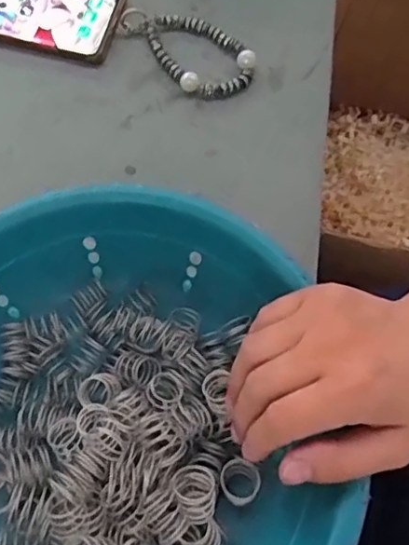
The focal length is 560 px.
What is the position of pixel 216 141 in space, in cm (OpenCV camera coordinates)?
(0.9, -10.7, 45.7)

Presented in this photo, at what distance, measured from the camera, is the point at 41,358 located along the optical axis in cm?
36.9

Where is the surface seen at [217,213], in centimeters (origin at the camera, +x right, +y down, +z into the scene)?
(0.7, -3.6, 33.9)

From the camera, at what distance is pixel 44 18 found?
464 millimetres

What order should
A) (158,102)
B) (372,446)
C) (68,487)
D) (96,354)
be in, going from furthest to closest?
(158,102) → (96,354) → (68,487) → (372,446)

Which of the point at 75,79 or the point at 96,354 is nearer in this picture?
the point at 96,354

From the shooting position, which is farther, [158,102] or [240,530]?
[158,102]

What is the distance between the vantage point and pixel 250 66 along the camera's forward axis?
0.462 m

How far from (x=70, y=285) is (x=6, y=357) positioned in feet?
0.216

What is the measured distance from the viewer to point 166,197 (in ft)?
1.118

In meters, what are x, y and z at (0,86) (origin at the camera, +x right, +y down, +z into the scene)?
(-0.171, -0.157, 0.453)

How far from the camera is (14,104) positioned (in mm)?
452

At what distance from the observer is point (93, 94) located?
460mm

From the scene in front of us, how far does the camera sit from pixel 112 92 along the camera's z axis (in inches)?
18.21

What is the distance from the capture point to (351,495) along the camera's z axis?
11.55 inches

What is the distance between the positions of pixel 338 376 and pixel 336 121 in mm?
940

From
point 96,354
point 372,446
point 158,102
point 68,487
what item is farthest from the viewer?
point 158,102

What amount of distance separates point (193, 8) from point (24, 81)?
6.41 inches

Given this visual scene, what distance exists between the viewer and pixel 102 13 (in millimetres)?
468

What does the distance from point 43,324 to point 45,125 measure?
0.181 meters

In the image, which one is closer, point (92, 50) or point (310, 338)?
point (310, 338)

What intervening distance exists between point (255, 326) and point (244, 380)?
30mm

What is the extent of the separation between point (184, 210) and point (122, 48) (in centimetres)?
21.1
